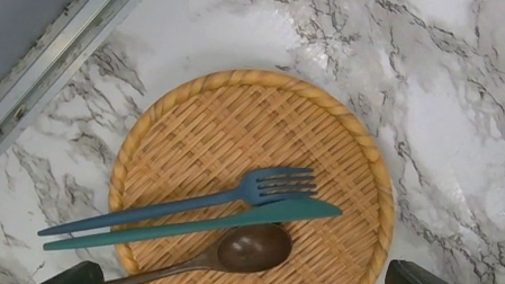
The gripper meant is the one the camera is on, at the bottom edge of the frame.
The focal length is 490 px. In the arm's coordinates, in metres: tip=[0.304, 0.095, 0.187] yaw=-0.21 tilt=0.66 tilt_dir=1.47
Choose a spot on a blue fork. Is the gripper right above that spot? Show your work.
Blue fork: pixel (277, 184)
Where the gripper would land: (276, 185)
Error right in the picture ≈ 0.001 m
Error up in the picture ≈ 0.000 m
Picture right, in the arm's axes = (cos(yaw), sin(yaw)) = (cos(-0.21), sin(-0.21)) = (0.978, -0.208)
Picture up, in the arm's axes = (-sin(yaw), cos(yaw)) = (0.208, 0.978)
Move = error right * picture right + error up * picture up = 0.001 * (0.978, -0.208) + 0.000 * (0.208, 0.978) = (0.001, 0.000) m
Target = tip + move = (0.304, 0.095) + (0.001, 0.000) = (0.305, 0.095) m
Distance to move = sqrt(0.001^2 + 0.000^2) = 0.001 m
Lined up (within 0.02 m)? 0.001 < 0.02, so yes
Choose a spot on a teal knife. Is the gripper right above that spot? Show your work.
Teal knife: pixel (303, 209)
Where the gripper would land: (276, 185)
Error right in the picture ≈ 0.017 m
Error up in the picture ≈ -0.014 m
Picture right, in the arm's axes = (cos(yaw), sin(yaw)) = (cos(-0.21), sin(-0.21)) = (0.978, -0.208)
Picture up, in the arm's axes = (-sin(yaw), cos(yaw)) = (0.208, 0.978)
Move = error right * picture right + error up * picture up = 0.017 * (0.978, -0.208) + (-0.014) * (0.208, 0.978) = (0.014, -0.017) m
Target = tip + move = (0.304, 0.095) + (0.014, -0.017) = (0.318, 0.078) m
Distance to move = sqrt(0.014^2 + (-0.017)^2) = 0.022 m
Lined up (within 0.02 m)? 0.022 >= 0.02, so no
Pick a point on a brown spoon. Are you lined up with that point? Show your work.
Brown spoon: pixel (250, 249)
Where the gripper would land: (276, 185)
Error right in the picture ≈ -0.016 m
Error up in the picture ≈ -0.039 m
Picture right, in the arm's axes = (cos(yaw), sin(yaw)) = (cos(-0.21), sin(-0.21)) = (0.978, -0.208)
Picture up, in the arm's axes = (-sin(yaw), cos(yaw)) = (0.208, 0.978)
Move = error right * picture right + error up * picture up = -0.016 * (0.978, -0.208) + (-0.039) * (0.208, 0.978) = (-0.024, -0.035) m
Target = tip + move = (0.304, 0.095) + (-0.024, -0.035) = (0.280, 0.060) m
Distance to move = sqrt((-0.024)^2 + (-0.035)^2) = 0.042 m
Lined up (within 0.02 m)? 0.042 >= 0.02, so no
